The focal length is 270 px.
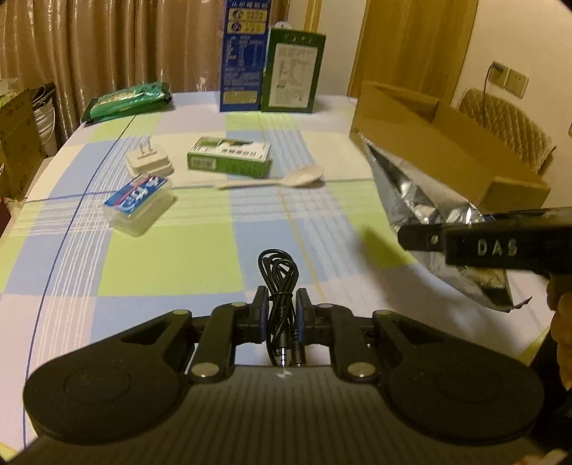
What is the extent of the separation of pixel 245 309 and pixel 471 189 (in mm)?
269

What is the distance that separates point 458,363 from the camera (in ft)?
0.17

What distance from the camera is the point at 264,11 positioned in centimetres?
40.1

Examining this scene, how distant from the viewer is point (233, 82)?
500 millimetres

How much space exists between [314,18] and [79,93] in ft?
4.29

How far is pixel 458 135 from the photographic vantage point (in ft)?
1.45

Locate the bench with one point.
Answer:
[160, 264]

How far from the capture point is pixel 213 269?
0.822ft

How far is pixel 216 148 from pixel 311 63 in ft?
1.06

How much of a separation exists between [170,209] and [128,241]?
6.8 centimetres

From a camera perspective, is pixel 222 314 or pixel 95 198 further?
pixel 95 198

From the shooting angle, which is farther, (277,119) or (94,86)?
(94,86)

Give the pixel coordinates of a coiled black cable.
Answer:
(279, 286)

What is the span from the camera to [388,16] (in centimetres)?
57.4

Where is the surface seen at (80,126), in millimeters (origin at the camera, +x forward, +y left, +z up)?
(448, 467, 234)

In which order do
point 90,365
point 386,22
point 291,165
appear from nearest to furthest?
point 90,365 → point 291,165 → point 386,22

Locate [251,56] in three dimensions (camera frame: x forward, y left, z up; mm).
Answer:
(468, 66, 356)

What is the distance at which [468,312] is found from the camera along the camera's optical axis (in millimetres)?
241

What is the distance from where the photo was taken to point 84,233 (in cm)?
25.4
